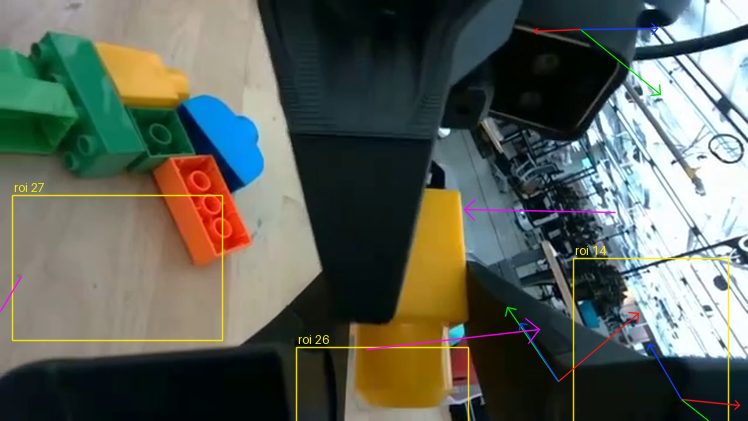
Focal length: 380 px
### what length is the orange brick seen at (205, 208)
Approximately 2.5 in.

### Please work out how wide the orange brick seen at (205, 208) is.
That'd be about 1.4 in.

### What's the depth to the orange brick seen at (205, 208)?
Roughly 8.7 in.

